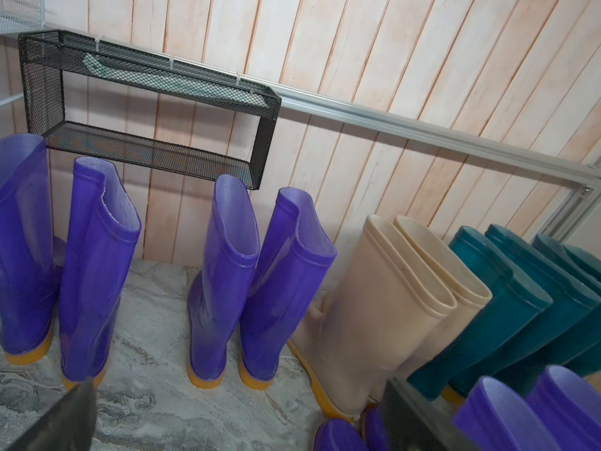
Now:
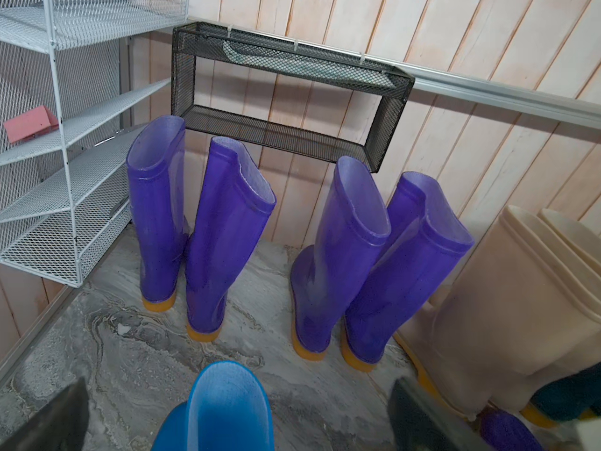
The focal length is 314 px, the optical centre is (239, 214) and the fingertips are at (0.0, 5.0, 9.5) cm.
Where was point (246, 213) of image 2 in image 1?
[109, 244]
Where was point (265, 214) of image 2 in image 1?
[129, 243]
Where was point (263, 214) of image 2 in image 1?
[127, 244]
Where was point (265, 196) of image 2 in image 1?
[127, 224]
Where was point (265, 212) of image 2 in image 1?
[129, 241]
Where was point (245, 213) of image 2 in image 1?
[108, 244]
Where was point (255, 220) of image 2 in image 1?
[119, 251]
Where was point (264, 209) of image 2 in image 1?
[127, 238]
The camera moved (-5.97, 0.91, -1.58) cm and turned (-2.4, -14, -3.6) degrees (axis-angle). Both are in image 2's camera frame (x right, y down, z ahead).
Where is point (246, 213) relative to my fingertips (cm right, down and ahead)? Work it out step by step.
Same point in image 1: (109, 244)
Lens distortion: small
With the camera's turn undone = (109, 244) rotated by (2.4, 14, 3.6) degrees = (191, 224)
Disparity in x = 191 - 246 = -55 px
Pixels from centre = 191 - 239 = -48 px
Depth = (focal length × move right - pixels from centre × move ahead) / disparity = (314 × (-5.97) - (-48) × (-1.58)) / (-55) = (-1874.58 - 75.84) / (-55) = -1950.42 / (-55) = 35.5 cm
Right of the camera = (x - centre x) × depth / focal length = (246 - 239) × 35.5 / 314 = 0.8 cm
Down from the camera = (y - centre y) × depth / focal length = (213 - 214) × 35.5 / 314 = -0.1 cm
Offset = (right, down, depth) - fingertips = (0.8, -0.1, 35.5) - (0.0, 5.0, 9.5) = (0.8, -5.1, 26.0) cm
Between the fingers? no
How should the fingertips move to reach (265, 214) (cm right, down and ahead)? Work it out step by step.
Same point in image 1: (129, 243)
Lens distortion: small
With the camera's turn undone = (129, 243) rotated by (2.4, 14, 3.6) degrees = (209, 224)
Disparity in x = 209 - 265 = -56 px
Pixels from centre = 209 - 239 = -30 px
Depth = (focal length × move right - pixels from centre × move ahead) / disparity = (314 × (-5.97) - (-30) × (-1.58)) / (-56) = (-1874.58 - 47.4) / (-56) = -1921.98 / (-56) = 34.3 cm
Right of the camera = (x - centre x) × depth / focal length = (265 - 239) × 34.3 / 314 = 2.8 cm
Down from the camera = (y - centre y) × depth / focal length = (214 - 214) × 34.3 / 314 = 0.0 cm
Offset = (right, down, depth) - fingertips = (2.8, 0.0, 34.3) - (0.0, 5.0, 9.5) = (2.8, -5.0, 24.8) cm
Between the fingers? no
